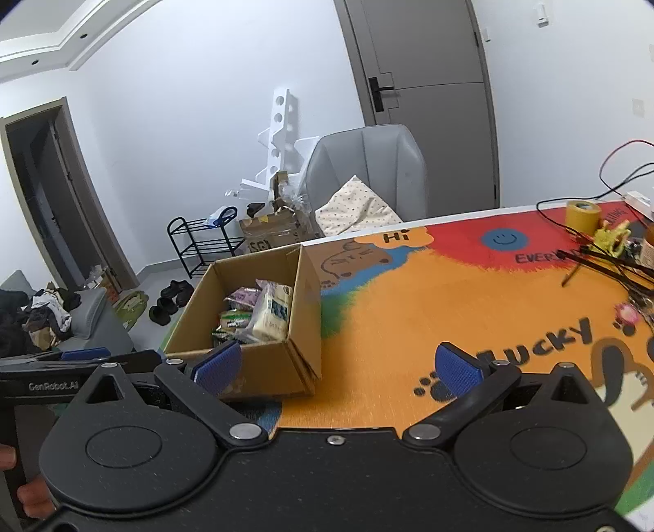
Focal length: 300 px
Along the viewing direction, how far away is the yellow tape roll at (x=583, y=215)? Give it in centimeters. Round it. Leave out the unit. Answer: 43
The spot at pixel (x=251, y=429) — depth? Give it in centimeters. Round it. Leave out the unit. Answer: 6
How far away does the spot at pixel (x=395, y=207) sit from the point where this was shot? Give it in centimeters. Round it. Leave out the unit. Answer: 118
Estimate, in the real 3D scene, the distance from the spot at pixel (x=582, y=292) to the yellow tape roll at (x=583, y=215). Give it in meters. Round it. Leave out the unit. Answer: 0.19
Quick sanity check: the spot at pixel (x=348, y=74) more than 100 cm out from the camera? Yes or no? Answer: yes
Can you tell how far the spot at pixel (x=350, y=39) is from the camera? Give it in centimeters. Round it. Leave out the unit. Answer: 154
